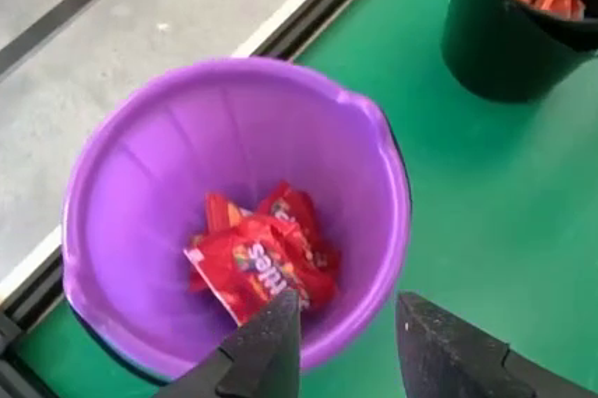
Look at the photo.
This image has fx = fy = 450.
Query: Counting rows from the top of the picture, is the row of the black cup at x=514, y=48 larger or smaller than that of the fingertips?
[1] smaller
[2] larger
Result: 1
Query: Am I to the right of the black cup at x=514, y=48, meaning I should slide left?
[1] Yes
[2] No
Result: 2
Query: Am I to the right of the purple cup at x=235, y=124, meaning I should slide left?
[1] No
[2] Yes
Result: 2
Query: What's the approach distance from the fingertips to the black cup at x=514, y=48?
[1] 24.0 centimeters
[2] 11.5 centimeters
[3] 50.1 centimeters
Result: 1
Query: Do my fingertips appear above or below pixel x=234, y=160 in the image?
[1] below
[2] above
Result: 1
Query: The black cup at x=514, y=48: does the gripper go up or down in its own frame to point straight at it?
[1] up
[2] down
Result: 1
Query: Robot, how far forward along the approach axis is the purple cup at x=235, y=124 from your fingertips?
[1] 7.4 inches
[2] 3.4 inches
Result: 1
